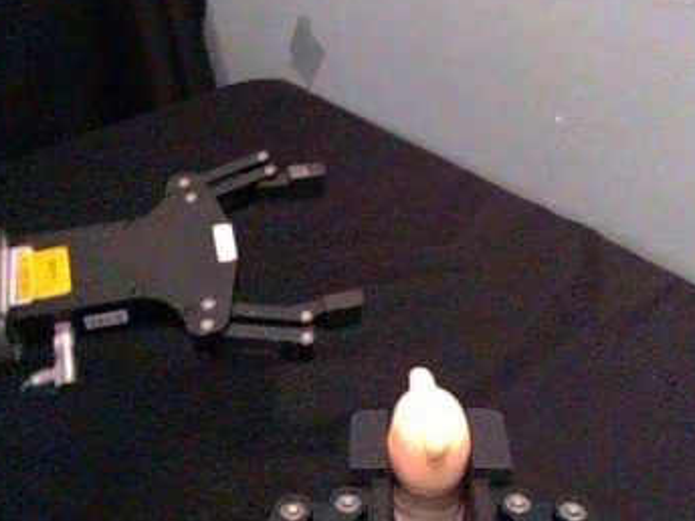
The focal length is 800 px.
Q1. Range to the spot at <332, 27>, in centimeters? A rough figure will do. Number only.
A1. 73

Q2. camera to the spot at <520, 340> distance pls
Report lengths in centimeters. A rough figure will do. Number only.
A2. 48

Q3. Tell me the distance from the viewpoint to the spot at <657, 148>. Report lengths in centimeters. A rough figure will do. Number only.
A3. 49

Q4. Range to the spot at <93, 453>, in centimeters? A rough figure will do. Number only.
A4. 45

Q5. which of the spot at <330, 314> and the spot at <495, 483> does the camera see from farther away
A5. spot at <330, 314>

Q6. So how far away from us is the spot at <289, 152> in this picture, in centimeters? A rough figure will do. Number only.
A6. 71

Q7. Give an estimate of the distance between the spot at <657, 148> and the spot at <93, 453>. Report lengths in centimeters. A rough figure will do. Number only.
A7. 38

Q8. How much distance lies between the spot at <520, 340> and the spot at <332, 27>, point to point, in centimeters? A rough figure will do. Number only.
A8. 39

